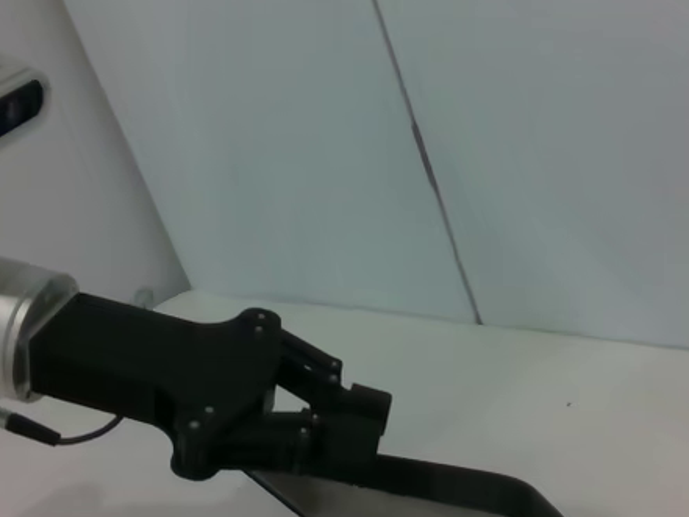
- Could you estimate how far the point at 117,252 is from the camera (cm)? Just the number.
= 95.7
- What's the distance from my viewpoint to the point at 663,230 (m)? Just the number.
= 0.517
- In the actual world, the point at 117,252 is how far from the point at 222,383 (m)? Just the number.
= 0.607
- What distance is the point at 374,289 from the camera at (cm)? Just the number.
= 73.2
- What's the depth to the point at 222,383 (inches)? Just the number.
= 15.0
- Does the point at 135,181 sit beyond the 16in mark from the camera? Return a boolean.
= true
